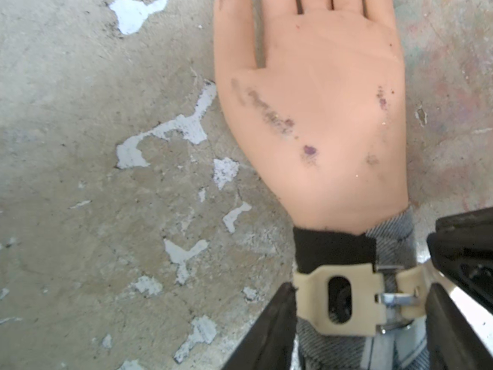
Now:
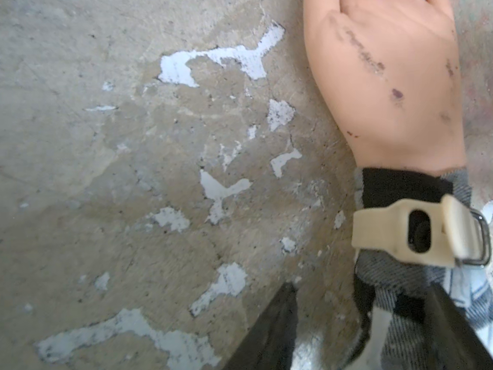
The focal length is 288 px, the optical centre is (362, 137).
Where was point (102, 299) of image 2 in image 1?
[109, 355]
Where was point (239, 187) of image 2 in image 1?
[198, 248]
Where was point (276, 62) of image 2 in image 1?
[214, 120]
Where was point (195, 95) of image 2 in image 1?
[148, 174]
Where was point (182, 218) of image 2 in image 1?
[156, 283]
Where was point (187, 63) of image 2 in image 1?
[138, 146]
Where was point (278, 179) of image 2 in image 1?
[232, 234]
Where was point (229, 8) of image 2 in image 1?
[164, 82]
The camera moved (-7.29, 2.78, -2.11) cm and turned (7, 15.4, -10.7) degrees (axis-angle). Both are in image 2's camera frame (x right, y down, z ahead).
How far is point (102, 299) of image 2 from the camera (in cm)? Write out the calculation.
In image 1: (109, 355)
Lens distortion: small, but non-square pixels can throw off triangulation
Depth by eye ≈ 11.0 cm
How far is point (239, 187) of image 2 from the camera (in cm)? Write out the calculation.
In image 1: (198, 248)
Lens distortion: small, but non-square pixels can throw off triangulation
Depth by eye ≈ 13.4 cm
